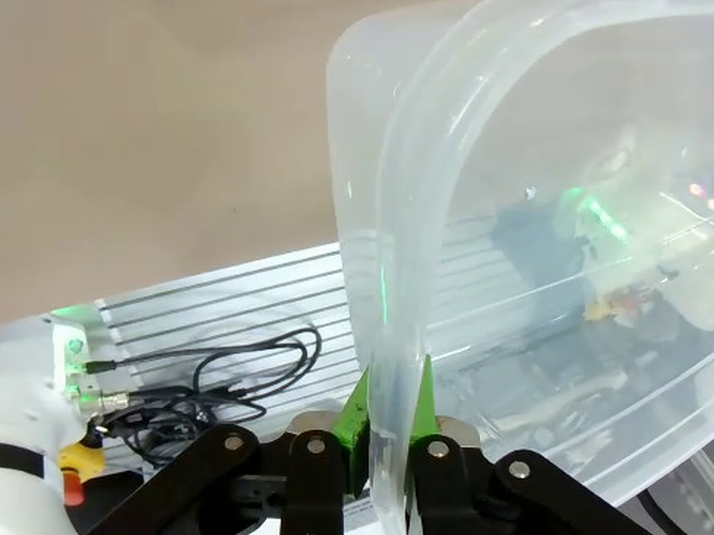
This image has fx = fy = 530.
### For this image, is the camera closer to the point at x=315, y=468 or not, when compared with the point at x=122, y=529? True or false?
false

### Quick one: depth of the point at x=264, y=329? Answer in a sentence.
The point at x=264, y=329 sits about 0.642 m away.

### Estimate the true distance between the point at x=122, y=529 and the point at x=315, y=468. Tell me briefly.
Around 0.042 m, point to point.

### Estimate depth: the point at x=28, y=480. Tell me briefly.
Roughly 0.360 m.

### What depth does the camera see the point at x=168, y=211 at? Tell me briefly.
Maybe 0.326 m.

### The point at x=104, y=320 vs the point at x=47, y=54: is the first one farther from the camera? True or false?
true

